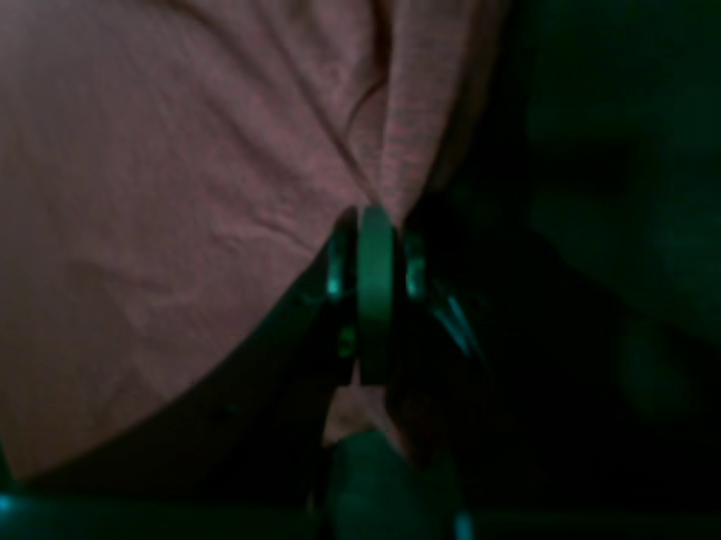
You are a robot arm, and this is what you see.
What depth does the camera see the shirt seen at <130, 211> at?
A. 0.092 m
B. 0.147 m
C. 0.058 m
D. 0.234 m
D
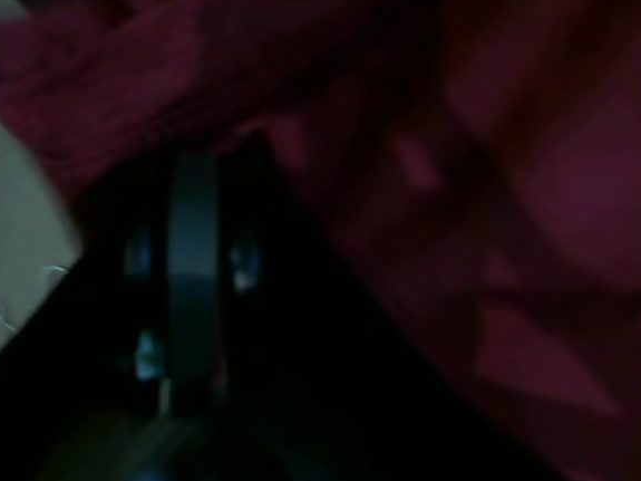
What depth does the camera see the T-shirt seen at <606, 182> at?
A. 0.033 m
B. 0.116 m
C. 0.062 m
B
